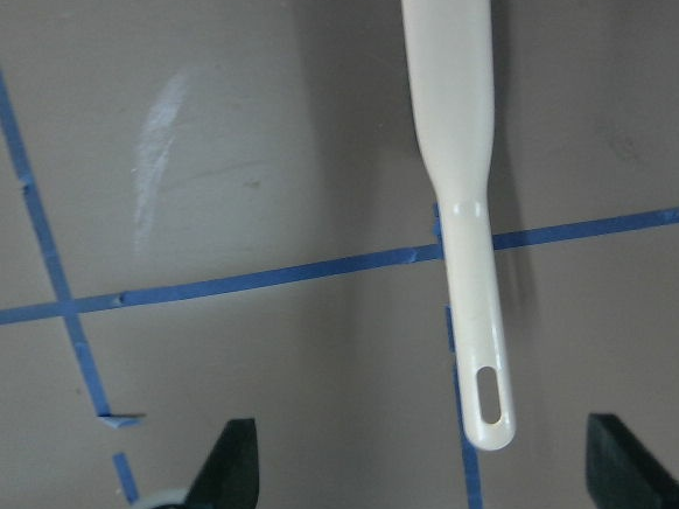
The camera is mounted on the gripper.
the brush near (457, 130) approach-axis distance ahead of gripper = 105mm
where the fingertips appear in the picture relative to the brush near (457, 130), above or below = below
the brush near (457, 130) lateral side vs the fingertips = right
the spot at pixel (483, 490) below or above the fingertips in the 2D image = below
